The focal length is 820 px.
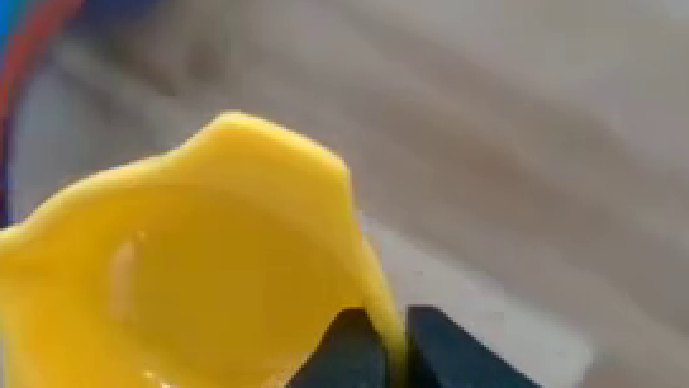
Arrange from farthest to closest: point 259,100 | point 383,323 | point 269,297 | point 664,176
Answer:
1. point 259,100
2. point 664,176
3. point 269,297
4. point 383,323

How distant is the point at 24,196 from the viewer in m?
0.272

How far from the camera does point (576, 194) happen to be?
0.231 meters

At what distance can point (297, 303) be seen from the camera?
0.118 meters

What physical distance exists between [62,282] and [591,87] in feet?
0.515

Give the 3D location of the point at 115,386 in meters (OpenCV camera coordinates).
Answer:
(-0.035, 0.029, 0.123)

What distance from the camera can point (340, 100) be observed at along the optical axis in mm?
241

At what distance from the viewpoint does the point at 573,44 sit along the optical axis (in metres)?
0.223

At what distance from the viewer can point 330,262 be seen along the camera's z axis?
0.111 meters

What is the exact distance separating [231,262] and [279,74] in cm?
13.3

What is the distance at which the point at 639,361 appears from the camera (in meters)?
0.236

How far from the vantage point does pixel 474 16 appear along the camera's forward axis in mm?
228

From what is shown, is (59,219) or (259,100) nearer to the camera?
(59,219)

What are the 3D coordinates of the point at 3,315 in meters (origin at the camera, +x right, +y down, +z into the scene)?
(-0.049, 0.017, 0.115)

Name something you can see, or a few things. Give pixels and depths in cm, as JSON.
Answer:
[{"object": "yellow cup", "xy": [155, 325], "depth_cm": 12.5}]

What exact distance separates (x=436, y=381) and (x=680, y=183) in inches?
6.49

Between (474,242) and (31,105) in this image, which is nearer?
(474,242)

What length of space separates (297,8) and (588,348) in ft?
0.424
